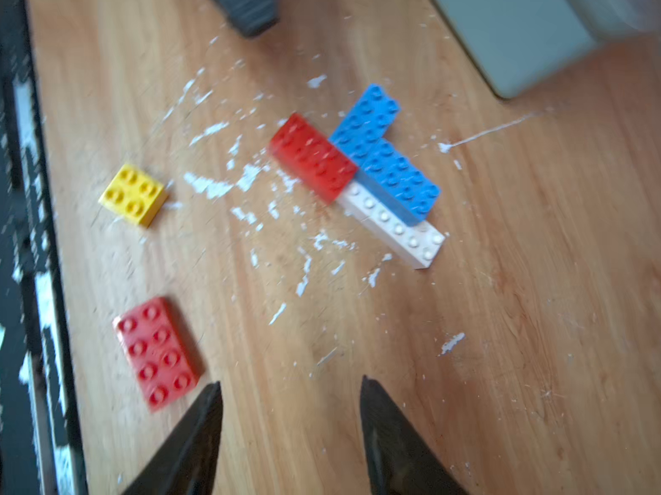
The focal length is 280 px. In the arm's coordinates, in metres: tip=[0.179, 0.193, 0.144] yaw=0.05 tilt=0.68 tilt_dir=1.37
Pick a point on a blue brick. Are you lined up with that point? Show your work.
Blue brick: at (389, 175)
Where the gripper would land, going straight down: (261, 339)
Error right in the image ≈ 0.097 m
Error up in the image ≈ 0.122 m
Image right, in the arm's axes = (cos(yaw), sin(yaw)) = (cos(0.05), sin(0.05)) = (0.999, 0.050)
Image up, in the arm's axes = (-sin(yaw), cos(yaw)) = (-0.050, 0.999)
Move = error right × image right + error up × image up = 0.097 × (0.999, 0.050) + 0.122 × (-0.050, 0.999) = (0.091, 0.127) m
New position = tip + move = (0.179, 0.193) + (0.091, 0.127) = (0.270, 0.320) m
Length of the move = √(0.091² + 0.127²) = 0.156 m
Lined up (within 0.02 m)? 0.156 ≥ 0.02, so no
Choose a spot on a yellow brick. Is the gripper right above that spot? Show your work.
Yellow brick: at (135, 195)
Where the gripper would land, going straight down: (261, 339)
Error right in the image ≈ -0.095 m
Error up in the image ≈ 0.098 m
Image right, in the arm's axes = (cos(yaw), sin(yaw)) = (cos(0.05), sin(0.05)) = (0.999, 0.050)
Image up, in the arm's axes = (-sin(yaw), cos(yaw)) = (-0.050, 0.999)
Move = error right × image right + error up × image up = -0.095 × (0.999, 0.050) + 0.098 × (-0.050, 0.999) = (-0.100, 0.093) m
New position = tip + move = (0.179, 0.193) + (-0.100, 0.093) = (0.079, 0.286) m
Length of the move = √((-0.100)² + 0.093²) = 0.137 m
Lined up (within 0.02 m)? 0.137 ≥ 0.02, so no
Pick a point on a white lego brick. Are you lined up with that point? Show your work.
White lego brick: at (414, 242)
Where the gripper would land, going straight down: (261, 339)
Error right in the image ≈ 0.128 m
Error up in the image ≈ 0.075 m
Image right, in the arm's axes = (cos(yaw), sin(yaw)) = (cos(0.05), sin(0.05)) = (0.999, 0.050)
Image up, in the arm's axes = (-sin(yaw), cos(yaw)) = (-0.050, 0.999)
Move = error right × image right + error up × image up = 0.128 × (0.999, 0.050) + 0.075 × (-0.050, 0.999) = (0.124, 0.081) m
New position = tip + move = (0.179, 0.193) + (0.124, 0.081) = (0.303, 0.274) m
Length of the move = √(0.124² + 0.081²) = 0.148 m
Lined up (within 0.02 m)? 0.148 ≥ 0.02, so no
